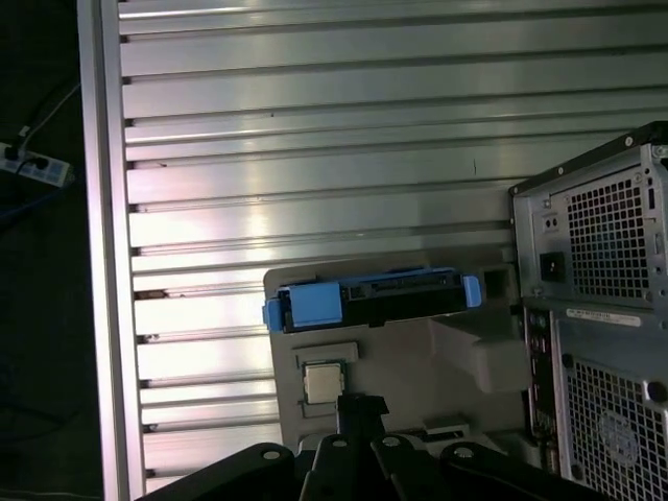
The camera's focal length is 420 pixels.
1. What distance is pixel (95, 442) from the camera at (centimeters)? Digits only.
116.6
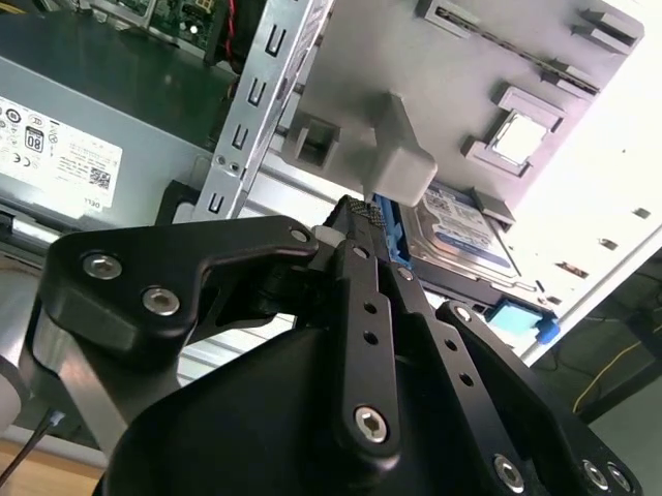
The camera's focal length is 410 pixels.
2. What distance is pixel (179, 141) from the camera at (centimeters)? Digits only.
20.2
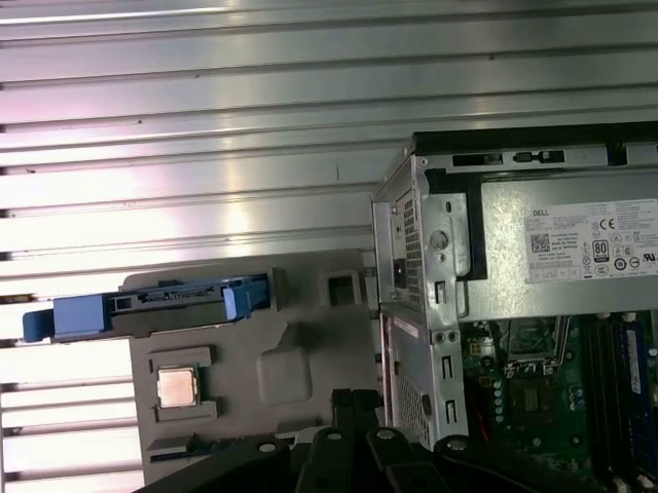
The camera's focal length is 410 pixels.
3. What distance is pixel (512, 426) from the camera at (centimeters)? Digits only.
35.8
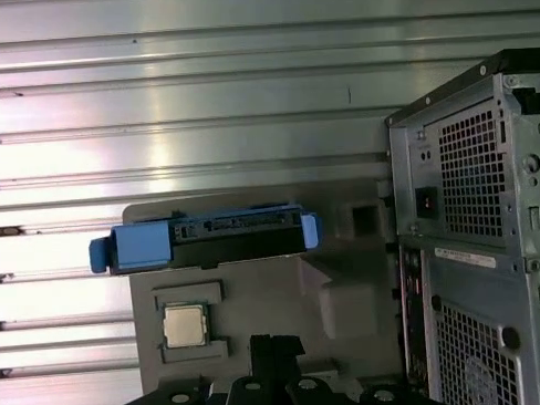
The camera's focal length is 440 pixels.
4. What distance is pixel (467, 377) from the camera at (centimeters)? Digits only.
28.2
